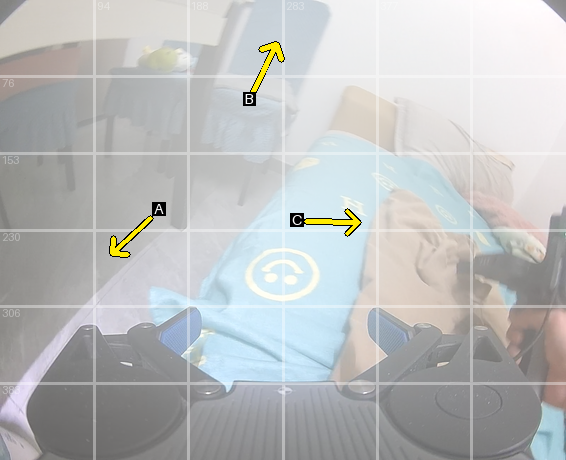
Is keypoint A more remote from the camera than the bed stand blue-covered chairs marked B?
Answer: no
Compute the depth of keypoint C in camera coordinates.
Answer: 40 centimetres
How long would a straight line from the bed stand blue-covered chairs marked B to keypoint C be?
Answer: 102 centimetres
